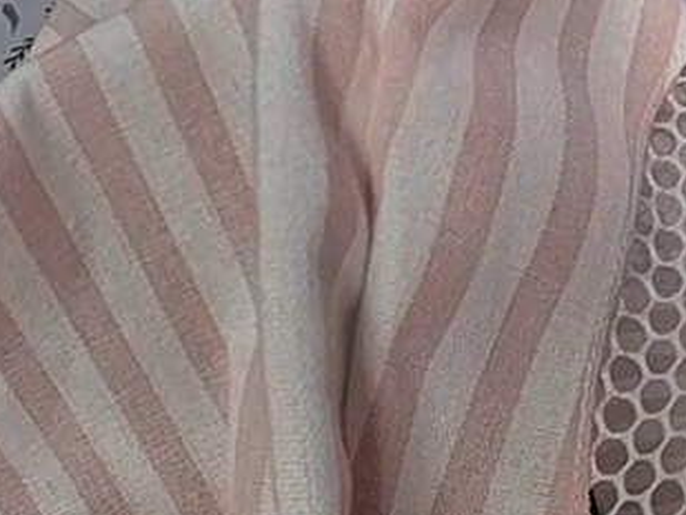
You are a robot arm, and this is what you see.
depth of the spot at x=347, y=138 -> 128 millimetres or so.
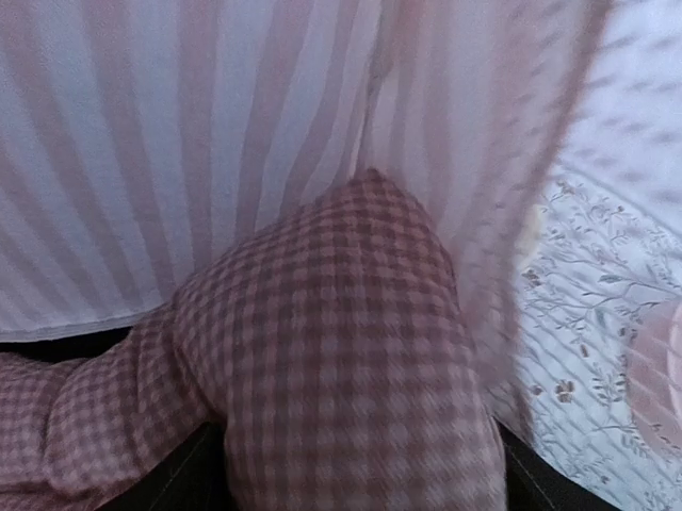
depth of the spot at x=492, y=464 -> 68 millimetres or so.
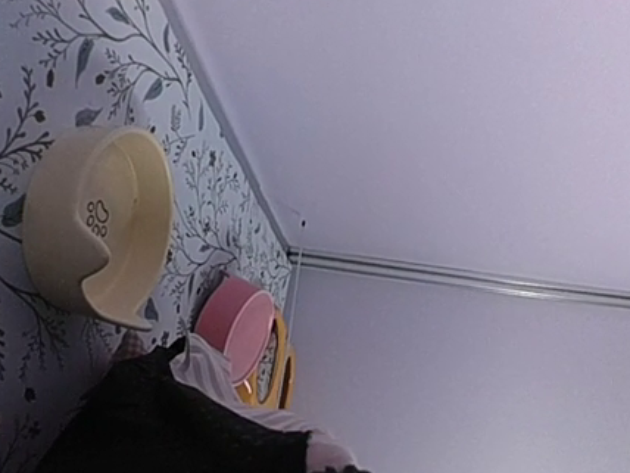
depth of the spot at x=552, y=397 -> 896 millimetres or so.
